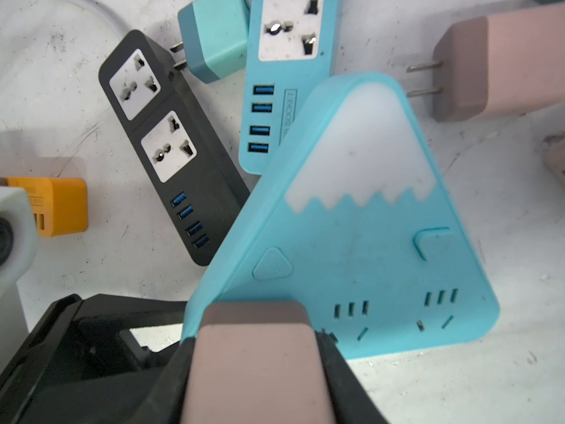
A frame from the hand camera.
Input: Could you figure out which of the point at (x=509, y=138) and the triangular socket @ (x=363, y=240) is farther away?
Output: the point at (x=509, y=138)
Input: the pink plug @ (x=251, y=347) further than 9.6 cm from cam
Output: no
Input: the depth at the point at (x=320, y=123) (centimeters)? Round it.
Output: 9 cm
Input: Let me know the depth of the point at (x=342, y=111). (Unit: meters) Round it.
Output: 0.08 m
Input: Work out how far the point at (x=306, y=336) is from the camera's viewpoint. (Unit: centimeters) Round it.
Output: 8 cm
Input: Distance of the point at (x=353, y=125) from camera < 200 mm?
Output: yes
